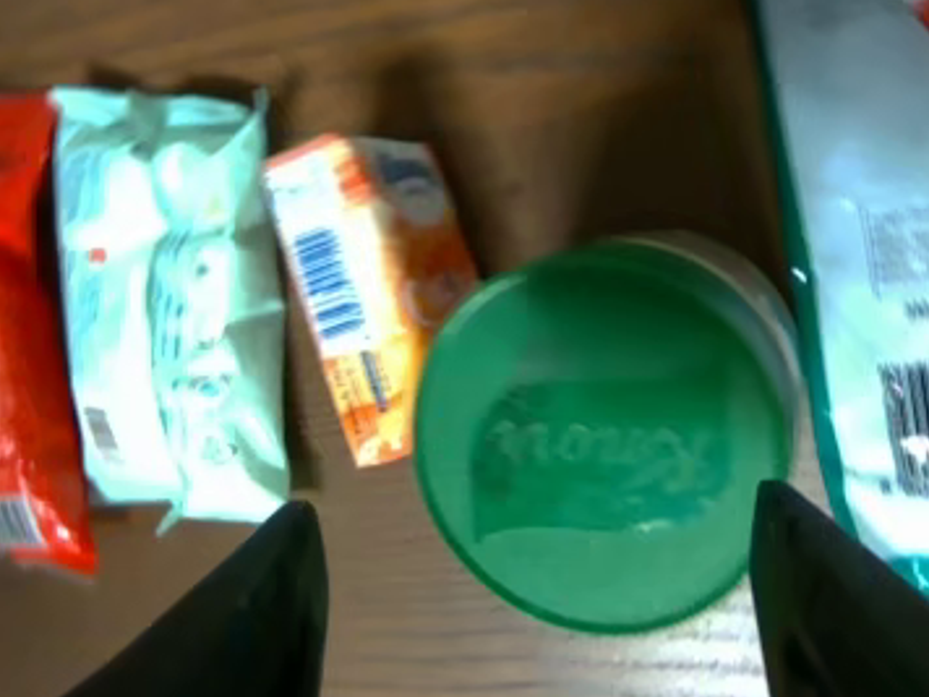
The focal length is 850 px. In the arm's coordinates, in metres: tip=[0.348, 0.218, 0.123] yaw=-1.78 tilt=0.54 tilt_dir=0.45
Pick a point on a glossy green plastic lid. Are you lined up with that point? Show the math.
Glossy green plastic lid: pixel (606, 408)
Where the gripper would land: (618, 463)
Gap right in the picture ≈ -0.002 m
Gap up in the picture ≈ 0.009 m
Picture right, in the arm's axes = (cos(yaw), sin(yaw)) = (cos(-1.78), sin(-1.78)) = (-0.208, -0.978)
Picture up, in the arm's axes = (-sin(yaw), cos(yaw)) = (0.978, -0.208)
Move = gap right · picture right + gap up · picture up = -0.002 · (-0.208, -0.978) + 0.009 · (0.978, -0.208) = (0.009, 0.000) m
Goal = tip + move = (0.348, 0.218) + (0.009, 0.000) = (0.357, 0.218) m
Distance to move = √(0.009² + 0.000²) = 0.009 m
Lined up (within 0.02 m)? 0.009 < 0.02, so yes
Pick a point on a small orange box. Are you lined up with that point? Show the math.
Small orange box: pixel (361, 204)
Where the gripper would land: (618, 463)
Gap right in the picture ≈ -0.066 m
Gap up in the picture ≈ 0.045 m
Picture right, in the arm's axes = (cos(yaw), sin(yaw)) = (cos(-1.78), sin(-1.78)) = (-0.208, -0.978)
Picture up, in the arm's axes = (-sin(yaw), cos(yaw)) = (0.978, -0.208)
Move = gap right · picture right + gap up · picture up = -0.066 · (-0.208, -0.978) + 0.045 · (0.978, -0.208) = (0.058, 0.055) m
Goal = tip + move = (0.348, 0.218) + (0.058, 0.055) = (0.406, 0.273) m
Distance to move = √(0.058² + 0.055²) = 0.080 m
Lined up (within 0.02 m)? 0.080 ≥ 0.02, so no
